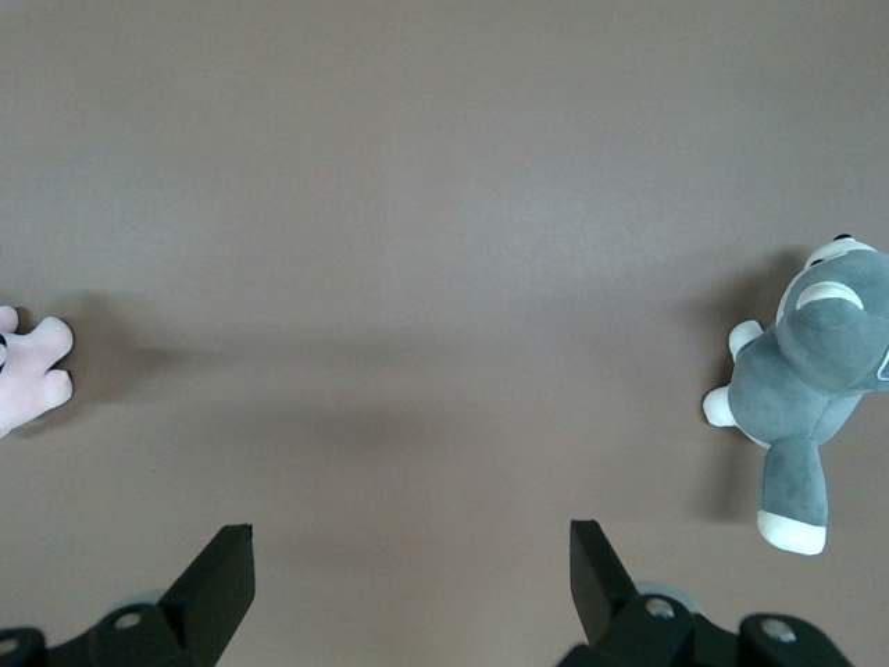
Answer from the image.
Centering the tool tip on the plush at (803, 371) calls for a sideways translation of 31 centimetres right.
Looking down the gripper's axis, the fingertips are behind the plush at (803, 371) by 28 centimetres.
